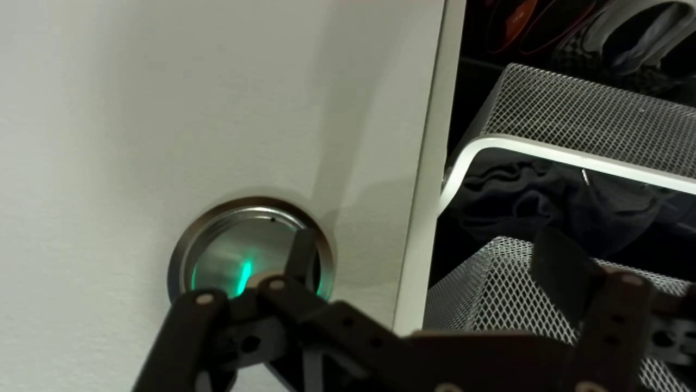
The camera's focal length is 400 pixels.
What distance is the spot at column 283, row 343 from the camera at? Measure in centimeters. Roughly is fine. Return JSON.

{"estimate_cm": 12}

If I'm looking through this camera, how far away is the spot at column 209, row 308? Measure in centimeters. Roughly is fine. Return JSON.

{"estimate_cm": 10}

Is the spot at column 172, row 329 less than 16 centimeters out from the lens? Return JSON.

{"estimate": true}

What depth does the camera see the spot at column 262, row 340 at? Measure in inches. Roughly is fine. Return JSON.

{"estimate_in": 5}

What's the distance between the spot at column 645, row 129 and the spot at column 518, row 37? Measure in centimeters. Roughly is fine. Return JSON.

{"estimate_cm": 34}

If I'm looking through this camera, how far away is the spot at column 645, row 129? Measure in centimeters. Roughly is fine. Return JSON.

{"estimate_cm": 37}

